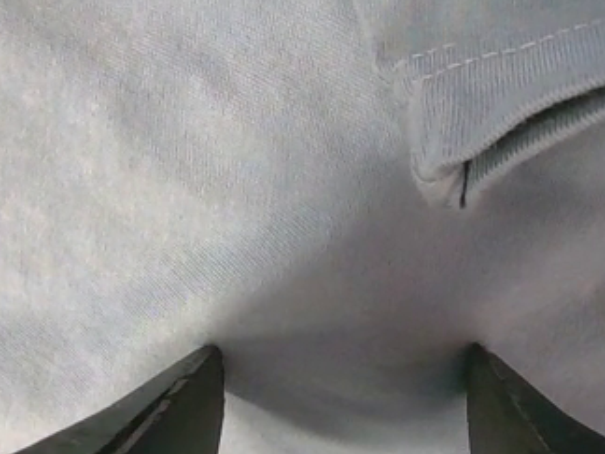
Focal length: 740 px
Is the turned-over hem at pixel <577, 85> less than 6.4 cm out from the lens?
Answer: No
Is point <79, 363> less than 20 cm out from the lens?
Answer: Yes
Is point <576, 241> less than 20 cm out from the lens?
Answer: Yes
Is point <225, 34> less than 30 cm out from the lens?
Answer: Yes
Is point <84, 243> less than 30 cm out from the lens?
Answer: Yes
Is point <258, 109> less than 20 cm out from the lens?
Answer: Yes
